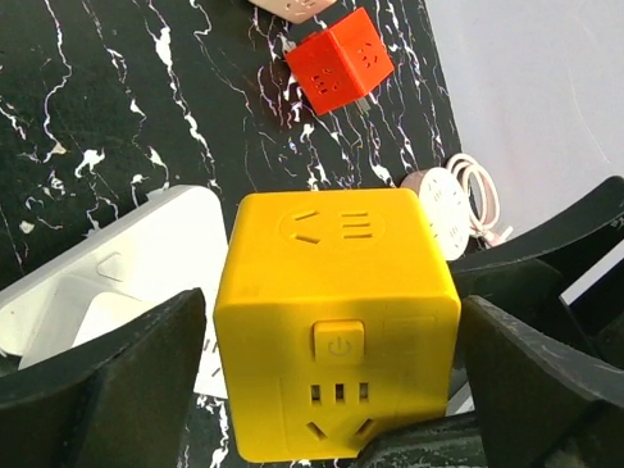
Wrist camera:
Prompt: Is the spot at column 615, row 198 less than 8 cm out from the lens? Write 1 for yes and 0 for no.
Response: 0

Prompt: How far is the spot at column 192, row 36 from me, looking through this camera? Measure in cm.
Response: Approx. 37 cm.

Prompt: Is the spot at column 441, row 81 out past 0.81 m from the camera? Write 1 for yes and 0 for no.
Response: 0

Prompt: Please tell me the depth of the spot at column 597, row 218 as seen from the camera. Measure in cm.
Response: Approx. 18 cm.

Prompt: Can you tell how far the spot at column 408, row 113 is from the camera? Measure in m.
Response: Approx. 0.55 m.

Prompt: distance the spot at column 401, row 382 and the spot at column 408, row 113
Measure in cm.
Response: Approx. 47 cm.

